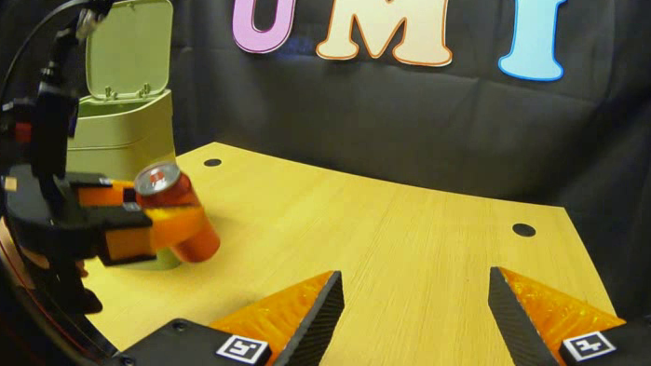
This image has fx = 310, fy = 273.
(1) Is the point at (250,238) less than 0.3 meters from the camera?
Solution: No
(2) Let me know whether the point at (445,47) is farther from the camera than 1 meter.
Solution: No
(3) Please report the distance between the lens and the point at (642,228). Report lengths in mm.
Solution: 496 millimeters
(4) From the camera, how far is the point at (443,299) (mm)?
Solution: 405 millimeters
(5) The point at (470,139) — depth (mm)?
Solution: 675 millimeters
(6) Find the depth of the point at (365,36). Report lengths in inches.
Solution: 27.0 inches
